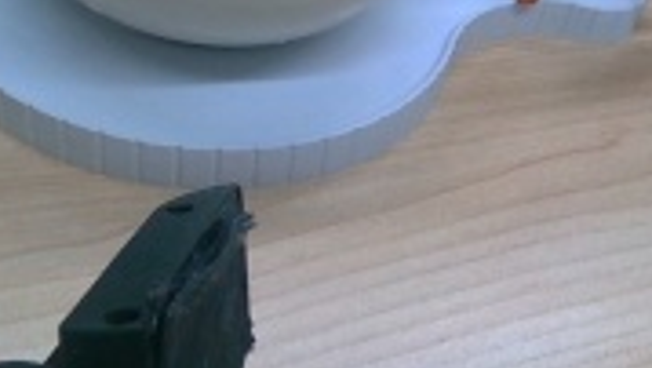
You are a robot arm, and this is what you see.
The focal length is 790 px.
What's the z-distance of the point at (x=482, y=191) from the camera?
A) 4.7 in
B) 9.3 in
B)
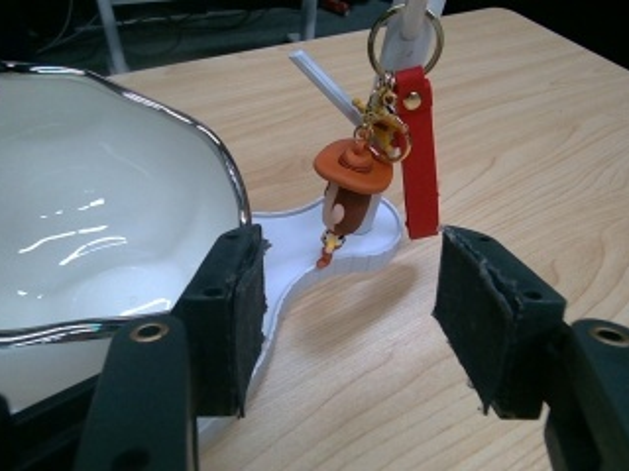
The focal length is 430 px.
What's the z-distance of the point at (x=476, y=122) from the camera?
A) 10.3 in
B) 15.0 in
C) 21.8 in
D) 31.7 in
B)
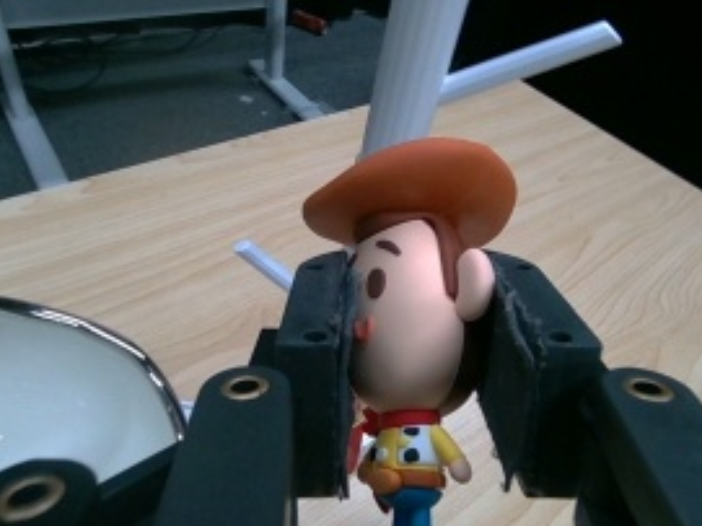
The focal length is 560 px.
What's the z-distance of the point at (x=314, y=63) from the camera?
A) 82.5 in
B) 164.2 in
A)
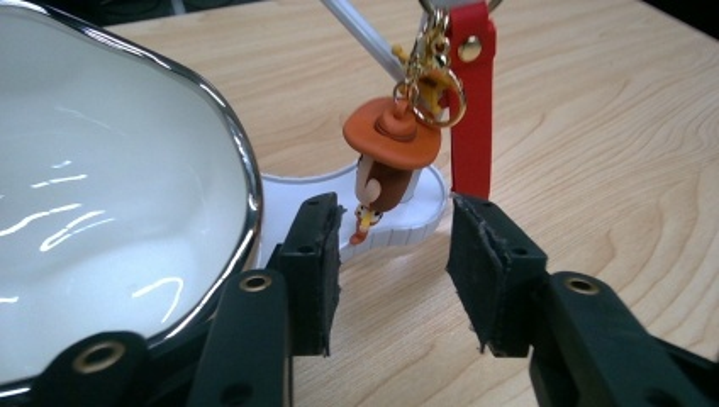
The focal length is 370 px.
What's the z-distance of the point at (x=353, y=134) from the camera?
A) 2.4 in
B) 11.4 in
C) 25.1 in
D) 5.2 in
D)
